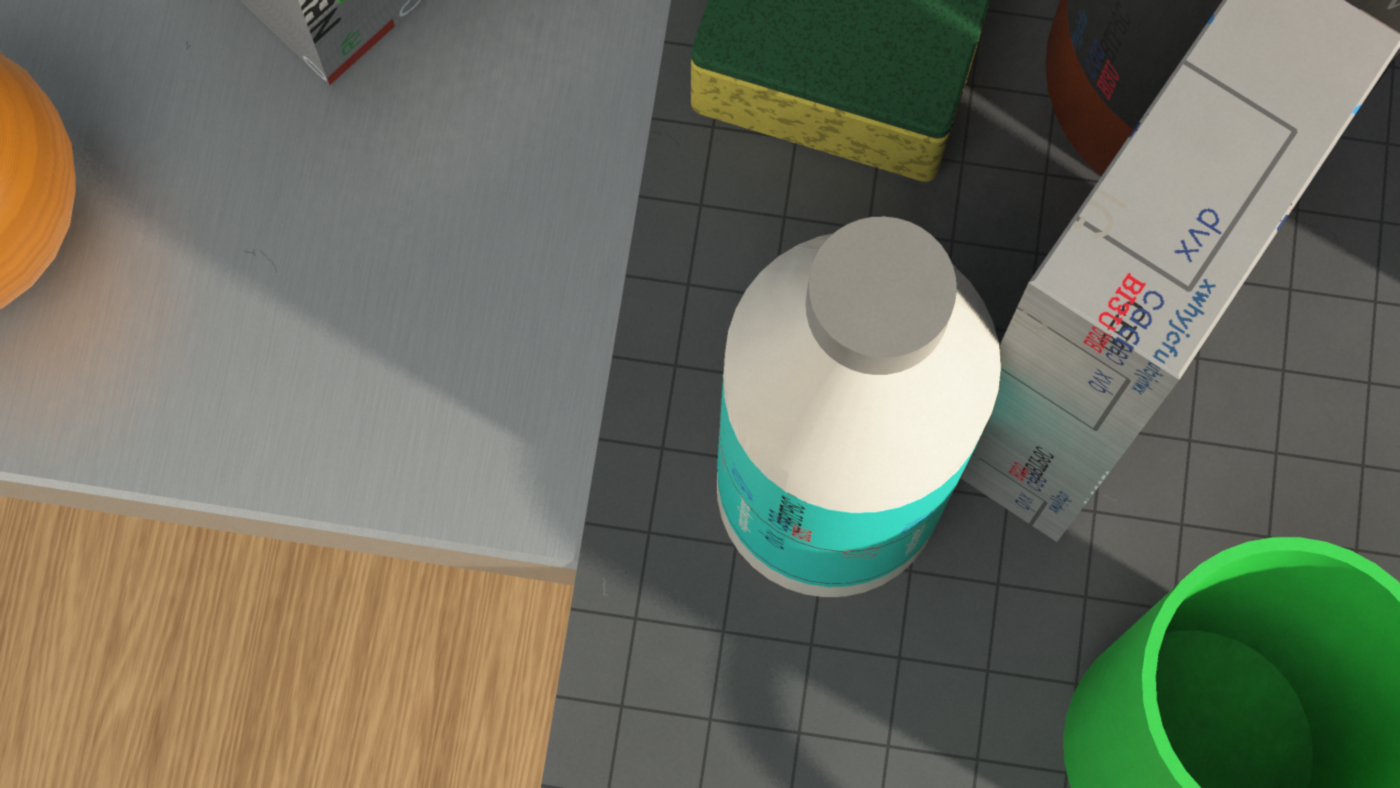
closest to cam between the box near (1168, 244) and the point at (81, 59)? Tell me briefly.
Answer:
Should be the box near (1168, 244).
Find which of the point at (815, 359) and the point at (104, 441) lies farther from the camera. Tell me briefly.
Answer:
That's the point at (104, 441).
Tell me the distance from the viewpoint to the bottle near (851, 405). Tell me briefly.
Answer:
The depth is 19.7 inches.
